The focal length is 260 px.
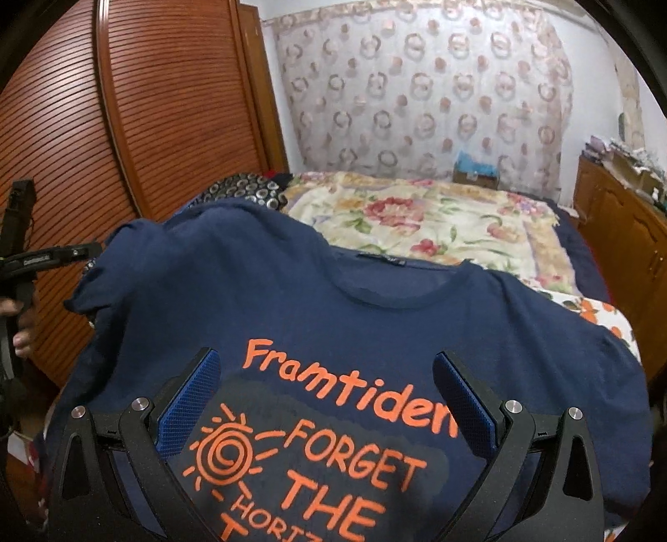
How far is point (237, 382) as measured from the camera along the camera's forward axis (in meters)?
0.188

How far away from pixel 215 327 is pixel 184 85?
0.975 m

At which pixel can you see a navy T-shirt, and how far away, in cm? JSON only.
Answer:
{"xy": [333, 316], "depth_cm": 23.3}

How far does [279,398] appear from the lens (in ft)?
0.582

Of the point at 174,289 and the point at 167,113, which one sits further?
the point at 167,113

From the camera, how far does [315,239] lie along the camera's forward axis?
0.935 feet

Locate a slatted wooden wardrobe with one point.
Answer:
[125,124]

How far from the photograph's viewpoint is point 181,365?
203 millimetres

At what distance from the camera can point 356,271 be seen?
269 mm

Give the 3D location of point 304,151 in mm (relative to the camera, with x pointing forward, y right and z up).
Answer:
(2020, -182, 1073)

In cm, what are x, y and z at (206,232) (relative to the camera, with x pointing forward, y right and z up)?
(24.3, -12.3, 4.6)

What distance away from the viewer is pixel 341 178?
125.1 cm

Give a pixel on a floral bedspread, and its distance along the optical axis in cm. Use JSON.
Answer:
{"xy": [438, 220], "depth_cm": 87.9}

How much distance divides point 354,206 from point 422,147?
102.7cm

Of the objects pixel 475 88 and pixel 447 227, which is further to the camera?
pixel 475 88

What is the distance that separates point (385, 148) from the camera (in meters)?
1.726

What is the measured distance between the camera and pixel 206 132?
829 mm

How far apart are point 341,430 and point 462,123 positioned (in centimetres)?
192.2

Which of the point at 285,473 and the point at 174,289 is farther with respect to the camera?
the point at 174,289

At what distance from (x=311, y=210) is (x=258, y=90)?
0.698 m
